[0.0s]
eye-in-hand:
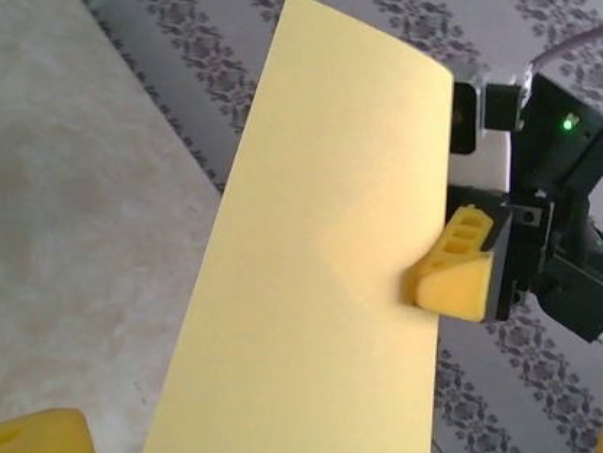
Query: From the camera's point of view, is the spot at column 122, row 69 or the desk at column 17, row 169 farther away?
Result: That would be the spot at column 122, row 69.
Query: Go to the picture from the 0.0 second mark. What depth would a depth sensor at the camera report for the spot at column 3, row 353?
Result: Roughly 41.3cm from the viewpoint.
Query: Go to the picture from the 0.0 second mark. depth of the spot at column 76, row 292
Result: Approximately 49.5cm.
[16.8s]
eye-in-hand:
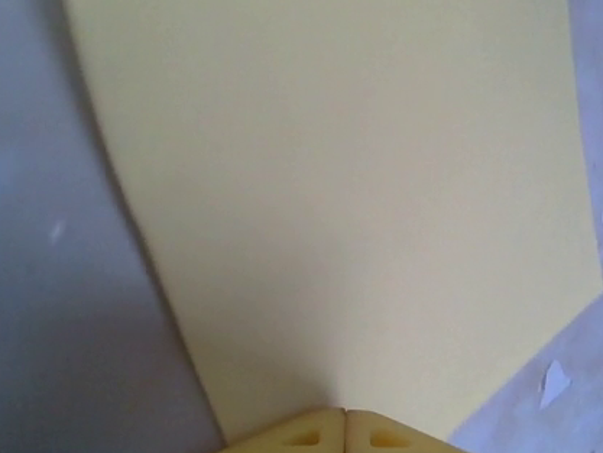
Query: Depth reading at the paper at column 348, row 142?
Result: Maybe 8.6cm.
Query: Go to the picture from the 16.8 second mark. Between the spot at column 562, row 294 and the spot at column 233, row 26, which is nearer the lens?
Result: The spot at column 233, row 26, by the look of it.
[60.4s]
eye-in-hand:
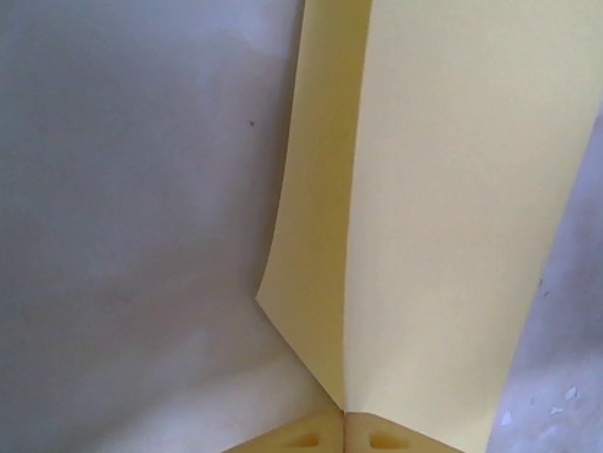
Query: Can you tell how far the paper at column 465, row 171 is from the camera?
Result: 12.3cm.
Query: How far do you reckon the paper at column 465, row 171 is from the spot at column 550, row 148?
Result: About 3.5cm, straight-line.
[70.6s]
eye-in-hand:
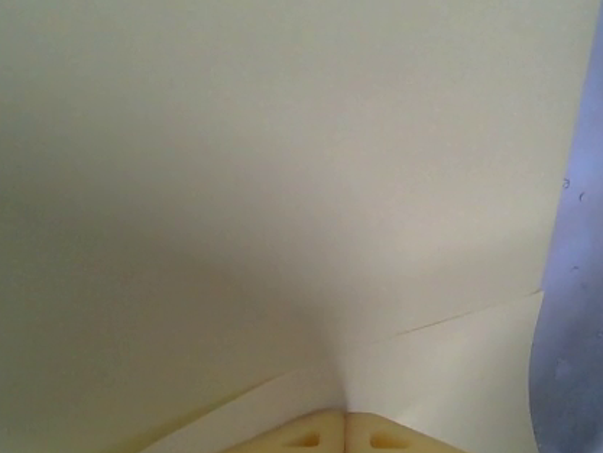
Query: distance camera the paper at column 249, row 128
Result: It's about 7.0cm away.
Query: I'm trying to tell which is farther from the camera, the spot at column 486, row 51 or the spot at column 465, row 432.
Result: Probably the spot at column 465, row 432.
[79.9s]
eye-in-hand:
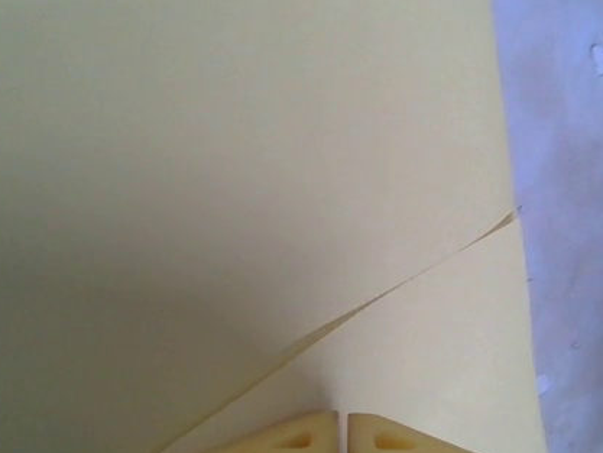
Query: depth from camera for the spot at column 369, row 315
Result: Roughly 9.8cm.
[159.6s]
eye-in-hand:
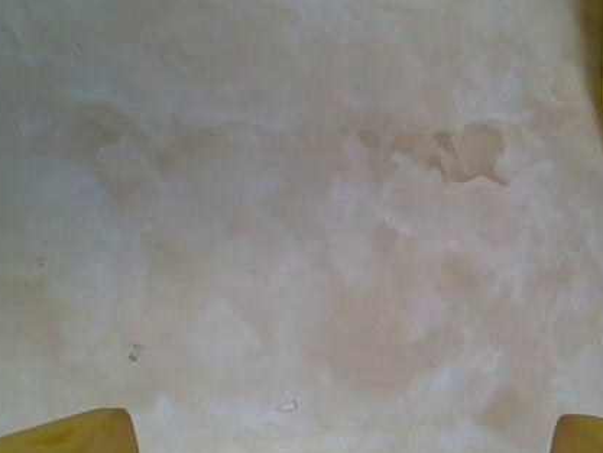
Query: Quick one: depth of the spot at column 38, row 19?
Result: That's 16.6cm.
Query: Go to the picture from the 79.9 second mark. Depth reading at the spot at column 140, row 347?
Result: Looks like 7.6cm.
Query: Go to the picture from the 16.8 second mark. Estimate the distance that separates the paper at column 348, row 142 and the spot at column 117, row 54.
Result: Around 3.6cm.
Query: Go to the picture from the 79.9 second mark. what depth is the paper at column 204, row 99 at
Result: Approximately 7.6cm.
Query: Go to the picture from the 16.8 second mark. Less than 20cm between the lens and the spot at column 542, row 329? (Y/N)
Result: Y
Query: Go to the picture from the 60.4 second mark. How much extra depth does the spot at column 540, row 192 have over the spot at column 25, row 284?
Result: Something like 6.9cm.
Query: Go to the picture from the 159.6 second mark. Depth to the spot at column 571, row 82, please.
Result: It's 26.7cm away.
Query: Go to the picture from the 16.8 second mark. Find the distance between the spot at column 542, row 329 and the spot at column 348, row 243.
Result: About 7.1cm, straight-line.
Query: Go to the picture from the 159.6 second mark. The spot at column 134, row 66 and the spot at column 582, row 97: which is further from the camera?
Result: The spot at column 582, row 97, it's more distant.
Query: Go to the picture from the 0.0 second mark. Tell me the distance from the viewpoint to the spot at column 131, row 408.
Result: I'd say 46.9cm.
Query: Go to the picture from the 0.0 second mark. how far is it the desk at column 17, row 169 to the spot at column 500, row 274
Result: That's roughly 43.8cm.
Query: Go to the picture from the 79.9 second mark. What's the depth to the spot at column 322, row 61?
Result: I'd estimate 8.6cm.
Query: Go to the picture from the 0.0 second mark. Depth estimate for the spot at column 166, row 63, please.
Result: It's 86.3cm away.
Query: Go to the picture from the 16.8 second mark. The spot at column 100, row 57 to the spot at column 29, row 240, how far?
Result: Somewhere around 2.1cm.
